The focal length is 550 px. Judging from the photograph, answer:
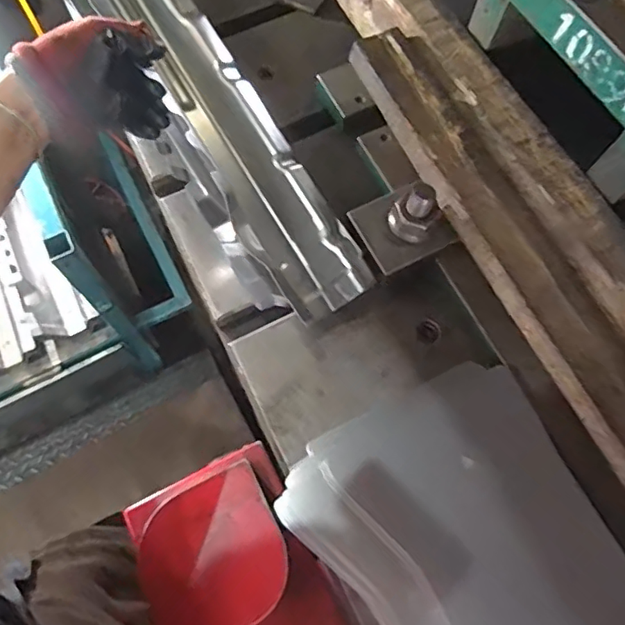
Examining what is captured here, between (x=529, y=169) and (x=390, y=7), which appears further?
(x=390, y=7)

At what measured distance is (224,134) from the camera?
21.17 inches

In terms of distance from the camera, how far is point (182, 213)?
64.1cm

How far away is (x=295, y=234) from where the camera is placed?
0.536m

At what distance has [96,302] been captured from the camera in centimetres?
95.0

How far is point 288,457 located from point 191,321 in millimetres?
1295

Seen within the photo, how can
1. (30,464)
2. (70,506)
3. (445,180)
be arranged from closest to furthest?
(445,180), (70,506), (30,464)

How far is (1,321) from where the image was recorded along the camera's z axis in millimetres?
1103

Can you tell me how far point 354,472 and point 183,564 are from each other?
16.2 cm

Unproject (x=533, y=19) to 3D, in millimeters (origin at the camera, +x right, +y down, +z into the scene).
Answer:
(213, -285, 526)

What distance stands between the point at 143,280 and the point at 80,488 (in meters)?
1.028

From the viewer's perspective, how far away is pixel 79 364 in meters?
1.153

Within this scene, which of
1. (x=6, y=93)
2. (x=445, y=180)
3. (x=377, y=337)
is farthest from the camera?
(x=377, y=337)

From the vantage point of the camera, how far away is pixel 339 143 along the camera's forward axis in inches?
25.88

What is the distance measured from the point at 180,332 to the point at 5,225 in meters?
0.754

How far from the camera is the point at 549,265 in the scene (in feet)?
1.732

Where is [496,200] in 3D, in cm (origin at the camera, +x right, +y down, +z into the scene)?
(17.5, -10.8, 53.2)

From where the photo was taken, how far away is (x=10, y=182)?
405 millimetres

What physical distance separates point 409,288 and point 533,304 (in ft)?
0.473

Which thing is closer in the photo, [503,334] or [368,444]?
[368,444]

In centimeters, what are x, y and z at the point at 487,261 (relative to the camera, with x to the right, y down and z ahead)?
(16.6, -5.0, 53.7)

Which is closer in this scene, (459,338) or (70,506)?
(459,338)

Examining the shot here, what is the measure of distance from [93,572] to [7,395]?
2.479ft
